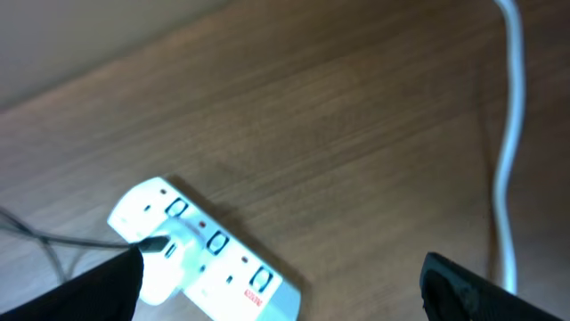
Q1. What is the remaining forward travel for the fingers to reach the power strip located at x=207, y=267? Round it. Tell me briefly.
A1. Roughly 0.13 m ahead of the tips.

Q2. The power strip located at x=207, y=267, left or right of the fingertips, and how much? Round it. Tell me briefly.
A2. Looks like 0.07 m to the left.

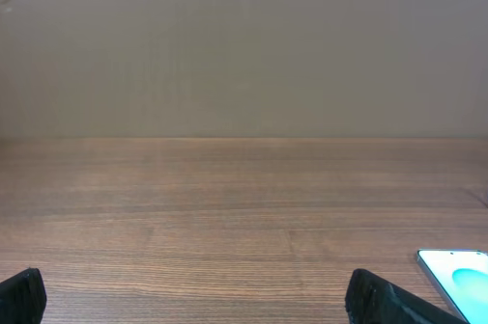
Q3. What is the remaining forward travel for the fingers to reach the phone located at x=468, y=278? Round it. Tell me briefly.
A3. Roughly 0.15 m ahead of the tips.

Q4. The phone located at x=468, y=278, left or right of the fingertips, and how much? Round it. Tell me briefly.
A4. Looks like 0.26 m to the right.

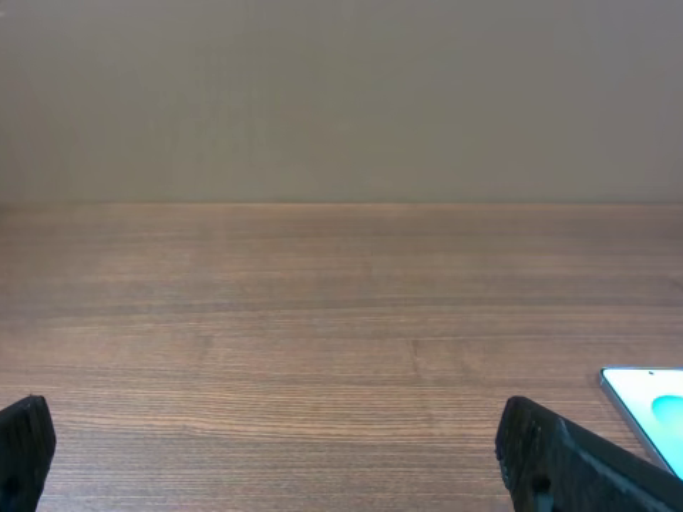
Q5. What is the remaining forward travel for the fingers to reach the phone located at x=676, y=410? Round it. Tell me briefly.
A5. Roughly 0.16 m ahead of the tips.

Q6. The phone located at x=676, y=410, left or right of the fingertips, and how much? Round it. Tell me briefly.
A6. Looks like 0.26 m to the right.

